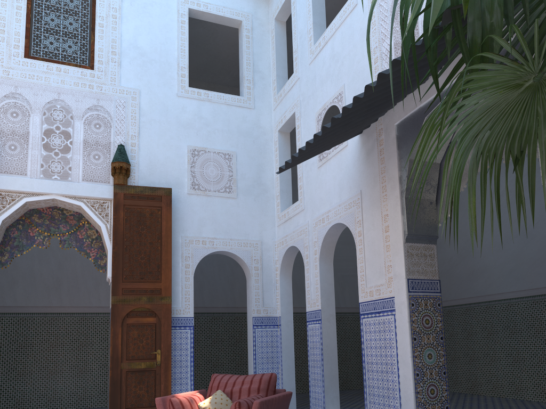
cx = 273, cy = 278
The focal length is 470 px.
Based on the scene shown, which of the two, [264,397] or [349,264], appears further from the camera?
[349,264]

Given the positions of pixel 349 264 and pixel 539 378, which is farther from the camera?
pixel 349 264

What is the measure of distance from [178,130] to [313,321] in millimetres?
2567

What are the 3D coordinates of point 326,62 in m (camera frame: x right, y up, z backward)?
(0.49, 2.00, -4.31)

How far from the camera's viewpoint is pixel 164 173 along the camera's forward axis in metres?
4.98

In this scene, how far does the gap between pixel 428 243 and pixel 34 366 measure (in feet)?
17.9

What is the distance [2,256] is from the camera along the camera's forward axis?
179 inches

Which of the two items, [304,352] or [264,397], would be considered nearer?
[264,397]

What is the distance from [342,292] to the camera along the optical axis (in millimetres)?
8204

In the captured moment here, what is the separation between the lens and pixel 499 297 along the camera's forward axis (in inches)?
253

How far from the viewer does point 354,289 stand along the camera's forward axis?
27.2ft

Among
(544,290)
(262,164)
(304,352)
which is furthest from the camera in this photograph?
(304,352)

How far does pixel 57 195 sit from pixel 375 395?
350 centimetres

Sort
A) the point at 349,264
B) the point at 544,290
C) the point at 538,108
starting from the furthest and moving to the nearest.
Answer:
the point at 349,264 > the point at 544,290 > the point at 538,108

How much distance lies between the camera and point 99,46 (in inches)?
193

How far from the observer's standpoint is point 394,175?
10.7ft

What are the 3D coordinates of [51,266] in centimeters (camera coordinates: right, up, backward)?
(-310, 16, -654)

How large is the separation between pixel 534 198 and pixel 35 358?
623cm

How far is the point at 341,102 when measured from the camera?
4020 mm

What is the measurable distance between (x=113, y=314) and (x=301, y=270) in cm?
404

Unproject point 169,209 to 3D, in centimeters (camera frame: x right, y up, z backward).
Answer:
(-106, 71, -481)

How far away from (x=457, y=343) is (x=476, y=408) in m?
1.81

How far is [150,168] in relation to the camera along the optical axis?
493 centimetres
